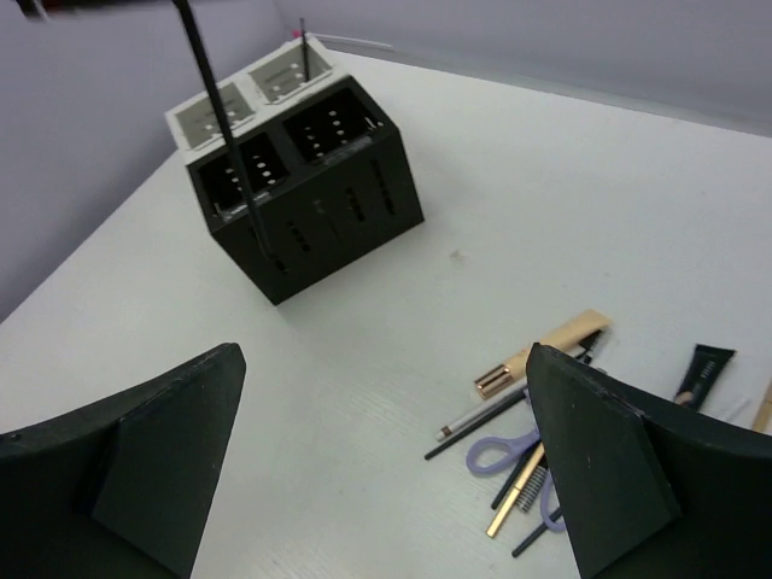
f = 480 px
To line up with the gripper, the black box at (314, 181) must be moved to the right in this image.
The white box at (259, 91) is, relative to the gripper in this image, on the left.
